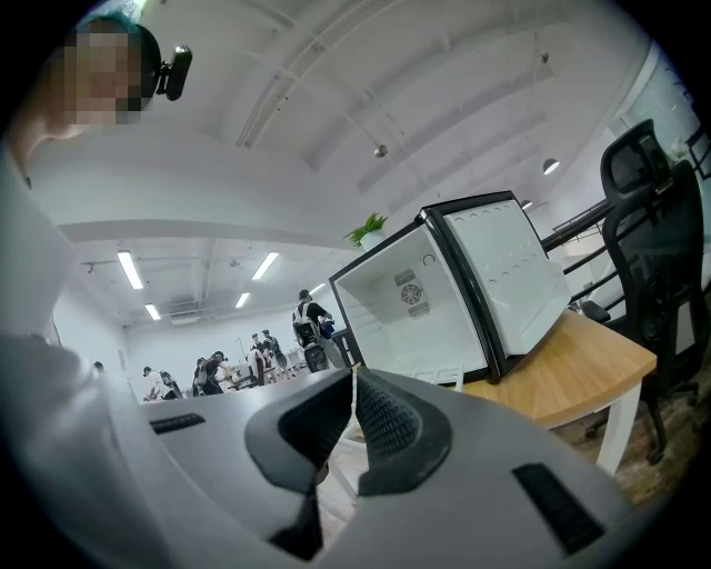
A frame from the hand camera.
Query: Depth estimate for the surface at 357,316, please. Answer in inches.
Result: 24.7 inches
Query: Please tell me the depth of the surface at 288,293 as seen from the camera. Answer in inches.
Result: 198.4 inches
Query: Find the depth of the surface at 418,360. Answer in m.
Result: 0.593 metres
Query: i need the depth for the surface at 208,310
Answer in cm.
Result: 396.6 centimetres
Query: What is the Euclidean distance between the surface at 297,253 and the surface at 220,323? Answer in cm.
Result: 319.7 centimetres
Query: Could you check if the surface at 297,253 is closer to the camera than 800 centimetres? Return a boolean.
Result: True
